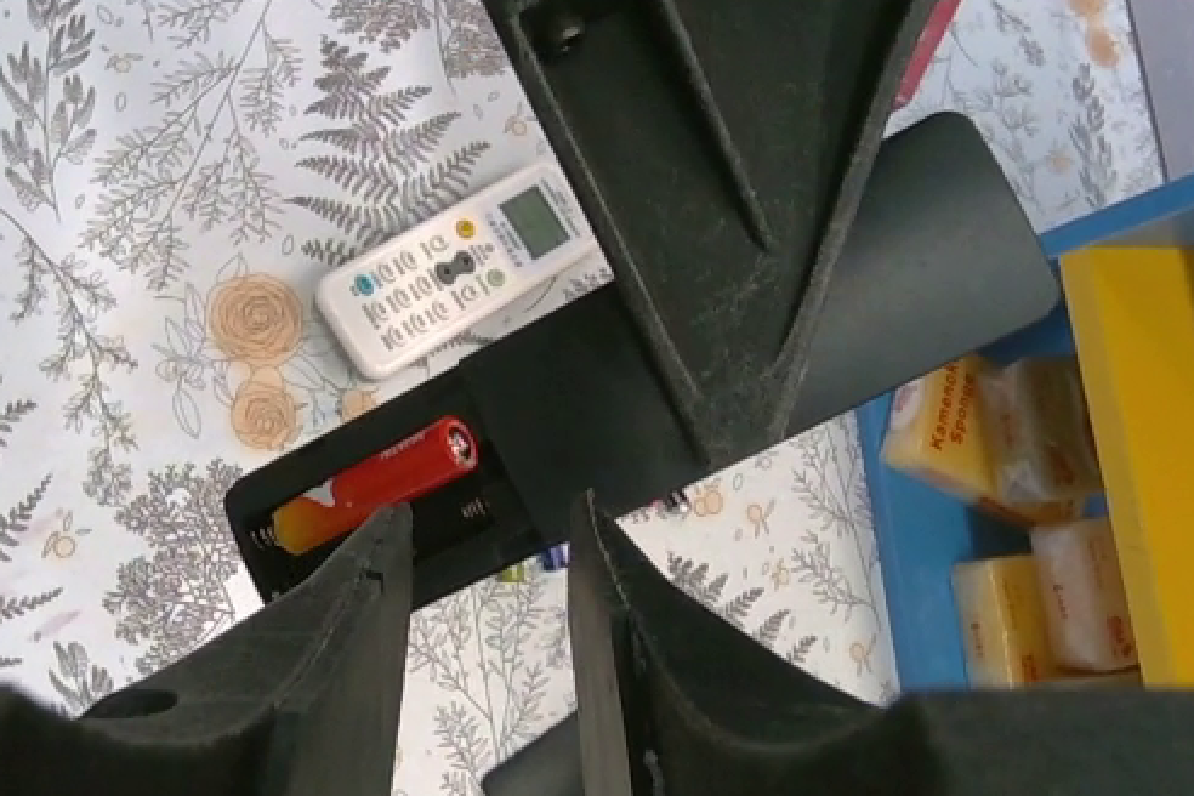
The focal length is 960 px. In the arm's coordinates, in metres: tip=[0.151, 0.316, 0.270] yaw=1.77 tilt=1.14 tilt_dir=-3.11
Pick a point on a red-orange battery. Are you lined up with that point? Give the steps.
Red-orange battery: at (435, 457)
Spot straight below the gripper: (443, 537)
Error right in the picture ≈ -0.004 m
Error up in the picture ≈ 0.013 m
Picture right, in the arm's axes = (cos(yaw), sin(yaw)) = (cos(1.77), sin(1.77)) = (-0.198, 0.980)
Picture up, in the arm's axes = (-sin(yaw), cos(yaw)) = (-0.980, -0.198)
Move = error right × picture right + error up × picture up = -0.004 × (-0.198, 0.980) + 0.013 × (-0.980, -0.198) = (-0.012, -0.006) m
Target = tip + move = (0.151, 0.316) + (-0.012, -0.006) = (0.139, 0.310) m
Length of the move = √((-0.012)² + (-0.006)²) = 0.013 m
Lined up (within 0.02 m)? 0.013 < 0.02, so yes
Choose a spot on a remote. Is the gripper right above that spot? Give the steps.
Remote: at (452, 270)
Spot straight below the gripper: (443, 537)
Error right in the picture ≈ 0.064 m
Error up in the picture ≈ 0.133 m
Picture right, in the arm's axes = (cos(yaw), sin(yaw)) = (cos(1.77), sin(1.77)) = (-0.198, 0.980)
Picture up, in the arm's axes = (-sin(yaw), cos(yaw)) = (-0.980, -0.198)
Move = error right × picture right + error up × picture up = 0.064 × (-0.198, 0.980) + 0.133 × (-0.980, -0.198) = (-0.143, 0.036) m
Target = tip + move = (0.151, 0.316) + (-0.143, 0.036) = (0.008, 0.352) m
Length of the move = √((-0.143)² + 0.036²) = 0.147 m
Lined up (within 0.02 m)? 0.147 ≥ 0.02, so no
